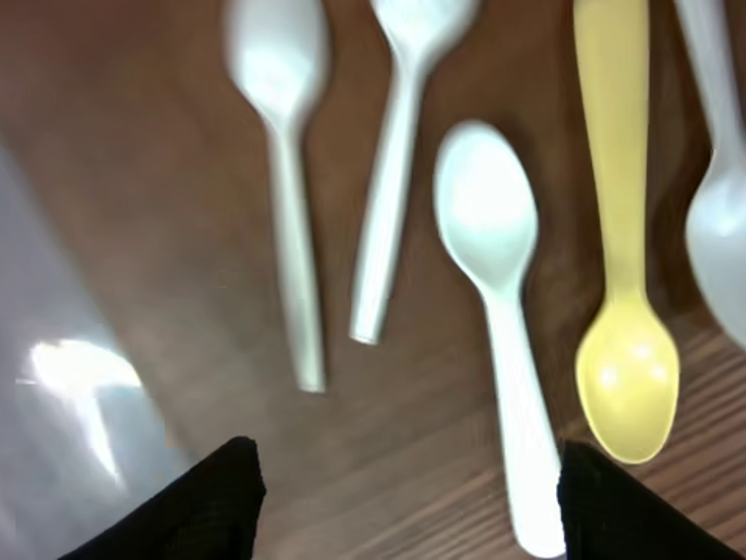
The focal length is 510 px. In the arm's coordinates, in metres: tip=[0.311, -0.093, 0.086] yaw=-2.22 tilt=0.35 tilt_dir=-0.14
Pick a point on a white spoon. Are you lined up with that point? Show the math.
White spoon: pixel (499, 296)
Where the gripper would land: (455, 339)
Error right in the picture ~ 0.017 m
Error up in the picture ~ 0.018 m
Picture right, in the arm's axes = (cos(yaw), sin(yaw)) = (cos(-2.22), sin(-2.22)) = (-0.605, -0.797)
Picture up, in the arm's axes = (-sin(yaw), cos(yaw)) = (0.797, -0.605)
Move = error right * picture right + error up * picture up = 0.017 * (-0.605, -0.797) + 0.018 * (0.797, -0.605) = (0.004, -0.024) m
Goal = tip + move = (0.311, -0.093) + (0.004, -0.024) = (0.315, -0.117) m
Distance to move = sqrt(0.004**2 + (-0.024)**2) = 0.024 m
Lined up (within 0.02 m)? 0.024 >= 0.02, so no
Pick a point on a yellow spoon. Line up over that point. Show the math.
Yellow spoon: pixel (623, 234)
Where the gripper would land: (455, 339)
Error right in the picture ~ 0.056 m
Error up in the picture ~ 0.041 m
Picture right, in the arm's axes = (cos(yaw), sin(yaw)) = (cos(-2.22), sin(-2.22)) = (-0.605, -0.797)
Picture up, in the arm's axes = (-sin(yaw), cos(yaw)) = (0.797, -0.605)
Move = error right * picture right + error up * picture up = 0.056 * (-0.605, -0.797) + 0.041 * (0.797, -0.605) = (-0.001, -0.069) m
Goal = tip + move = (0.311, -0.093) + (-0.001, -0.069) = (0.310, -0.162) m
Distance to move = sqrt((-0.001)**2 + (-0.069)**2) = 0.069 m
Lined up to begin with (within 0.02 m)? 0.069 >= 0.02, so no
